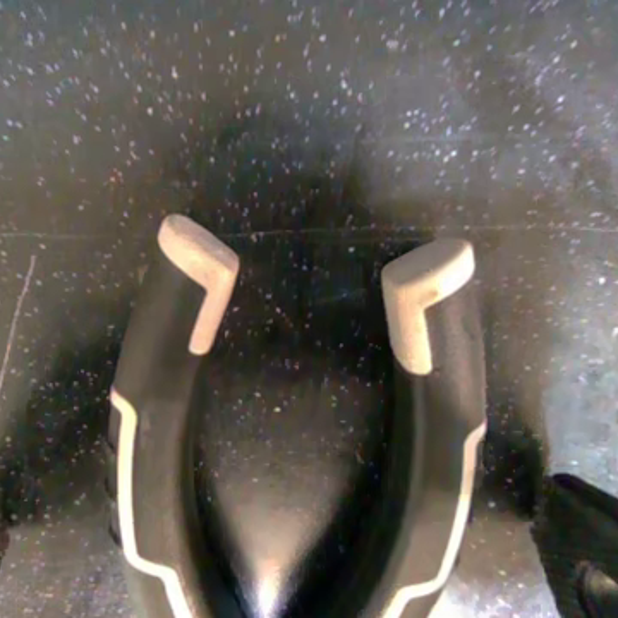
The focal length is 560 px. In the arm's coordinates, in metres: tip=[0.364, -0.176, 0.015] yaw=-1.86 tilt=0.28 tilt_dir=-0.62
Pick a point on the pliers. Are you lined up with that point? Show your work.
Pliers: pixel (162, 428)
Spot straight below the gripper: (257, 510)
Error right in the image ≈ -0.015 m
Error up in the image ≈ 0.021 m
Image right, in the arm's axes = (cos(yaw), sin(yaw)) = (cos(-1.86), sin(-1.86)) = (-0.285, -0.958)
Image up, in the arm's axes = (-sin(yaw), cos(yaw)) = (0.958, -0.285)
Move = error right * image right + error up * image up = -0.015 * (-0.285, -0.958) + 0.021 * (0.958, -0.285) = (0.024, 0.008) m
New position = tip + move = (0.364, -0.176) + (0.024, 0.008) = (0.388, -0.168) m
Length of the move = sqrt(0.024^2 + 0.008^2) = 0.025 m
Lined up (within 0.02 m)? 0.025 >= 0.02, so no
